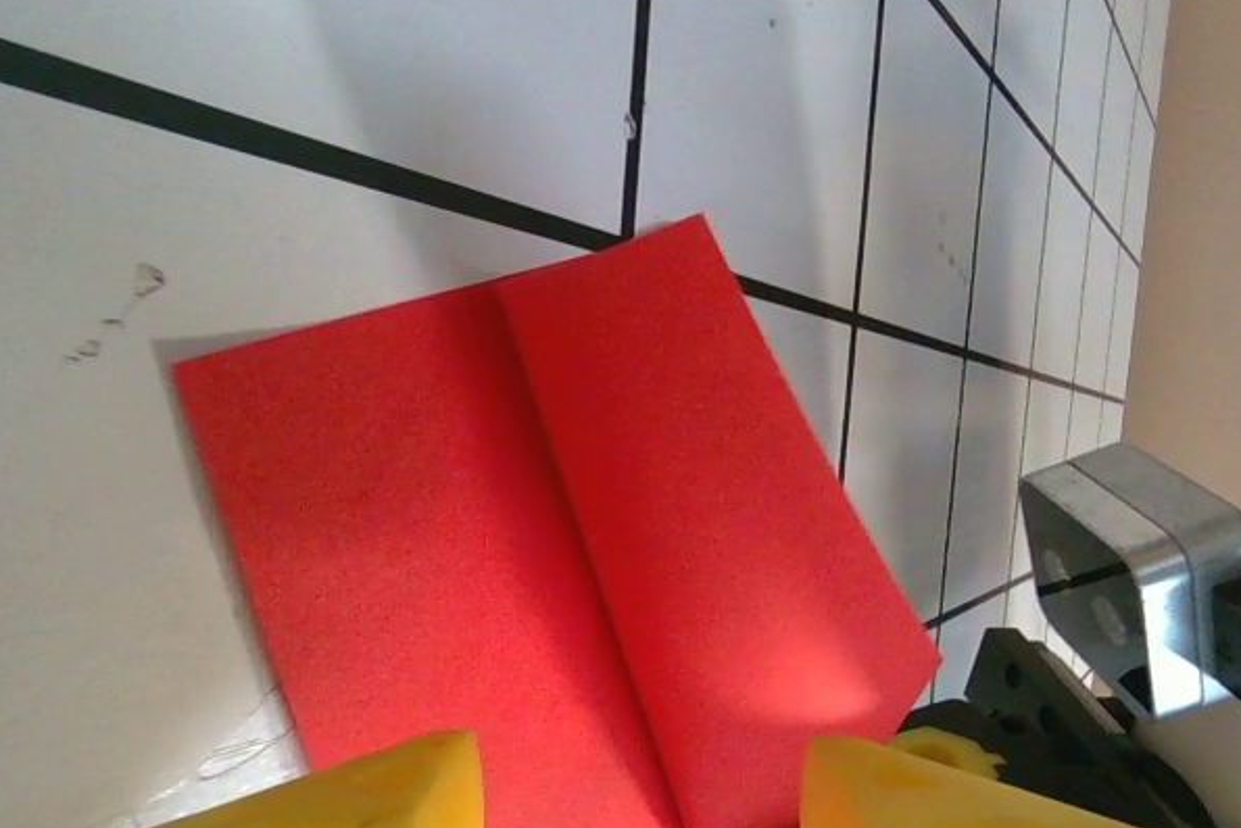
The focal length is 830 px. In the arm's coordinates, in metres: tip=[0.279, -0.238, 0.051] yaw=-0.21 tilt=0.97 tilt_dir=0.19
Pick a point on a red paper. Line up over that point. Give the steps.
Red paper: pixel (455, 474)
Where the gripper would land: (409, 689)
Offset right in the picture: about 0.009 m
Offset up in the picture: about 0.031 m
Picture right, in the arm's axes = (cos(yaw), sin(yaw)) = (cos(-0.21), sin(-0.21)) = (0.978, -0.208)
Picture up, in the arm's axes = (-sin(yaw), cos(yaw)) = (0.208, 0.978)
Move = offset right * picture right + offset up * picture up = 0.009 * (0.978, -0.208) + 0.031 * (0.208, 0.978) = (0.015, 0.028) m
New position = tip + move = (0.279, -0.238) + (0.015, 0.028) = (0.294, -0.210) m
Length of the move = sqrt(0.015^2 + 0.028^2) = 0.032 m
Already lined up (within 0.02 m)? 0.032 >= 0.02, so no
